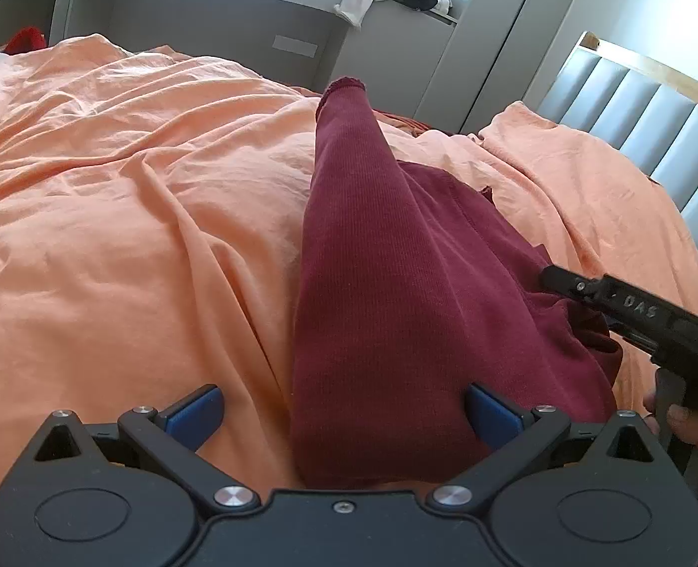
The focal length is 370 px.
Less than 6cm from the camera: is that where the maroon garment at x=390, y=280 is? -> No.
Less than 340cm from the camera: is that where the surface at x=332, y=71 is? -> Yes.
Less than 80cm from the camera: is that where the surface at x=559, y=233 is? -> Yes.
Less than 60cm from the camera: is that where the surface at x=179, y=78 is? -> Yes.
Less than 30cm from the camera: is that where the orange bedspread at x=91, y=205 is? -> Yes.
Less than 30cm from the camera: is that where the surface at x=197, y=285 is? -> Yes.
